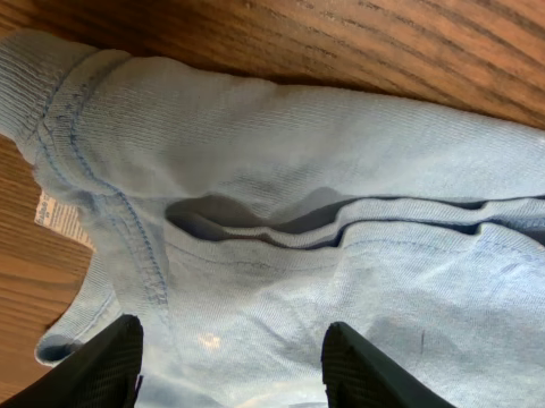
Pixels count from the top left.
Please say distance from gripper finger tip until the denim garment at (298,207). (Unit: mm)
Distance from the fingertips to the denim garment at (298,207): 52mm.
